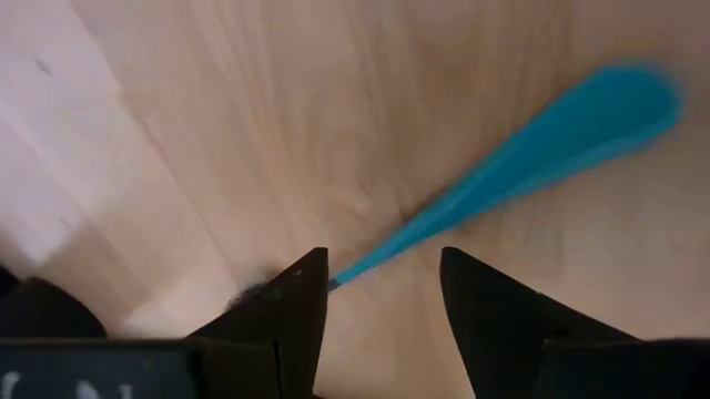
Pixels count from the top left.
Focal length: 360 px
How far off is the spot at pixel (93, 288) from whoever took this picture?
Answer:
28.4 cm
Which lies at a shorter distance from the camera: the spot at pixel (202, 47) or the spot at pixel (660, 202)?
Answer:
the spot at pixel (660, 202)
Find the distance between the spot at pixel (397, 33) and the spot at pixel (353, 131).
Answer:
3.2 cm
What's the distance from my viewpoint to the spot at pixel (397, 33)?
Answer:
9.1 cm
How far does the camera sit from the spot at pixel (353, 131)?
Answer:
11.2 cm
